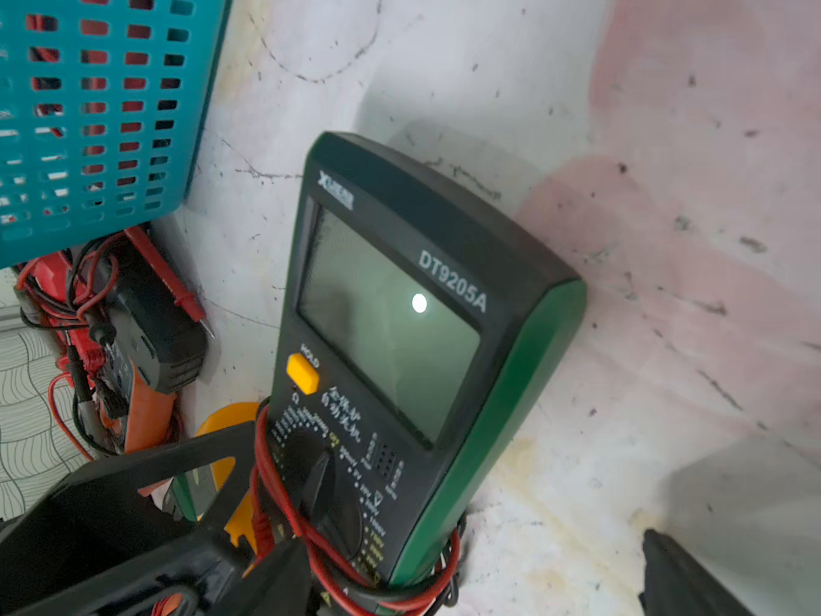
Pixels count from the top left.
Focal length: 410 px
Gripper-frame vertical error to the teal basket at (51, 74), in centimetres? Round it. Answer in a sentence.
The TCP, moving up or down in the gripper's own frame to center on the teal basket at (51, 74), needs to go 10 centimetres up.

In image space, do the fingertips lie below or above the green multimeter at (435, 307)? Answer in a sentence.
In the image, the fingertips are below the green multimeter at (435, 307).

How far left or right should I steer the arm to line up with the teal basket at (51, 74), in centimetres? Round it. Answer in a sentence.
Laterally, the teal basket at (51, 74) lies away from the gripper tips by 14 centimetres left.

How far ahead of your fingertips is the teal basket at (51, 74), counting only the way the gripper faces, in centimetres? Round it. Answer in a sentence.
Along where the gripper points, the separation between its tips and the teal basket at (51, 74) is 10 centimetres.

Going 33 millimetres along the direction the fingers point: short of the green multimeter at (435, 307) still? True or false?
False

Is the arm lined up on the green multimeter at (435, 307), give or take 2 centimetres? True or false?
False

